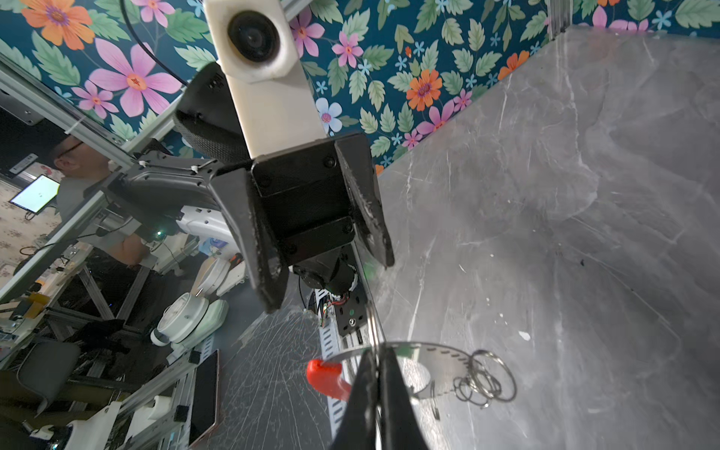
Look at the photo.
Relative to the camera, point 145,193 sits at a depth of 32.6 cm.
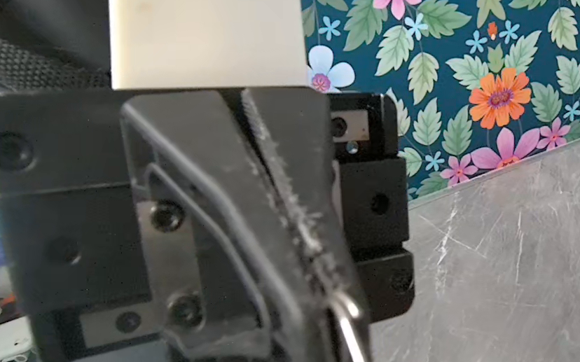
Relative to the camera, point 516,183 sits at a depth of 62.8 cm.
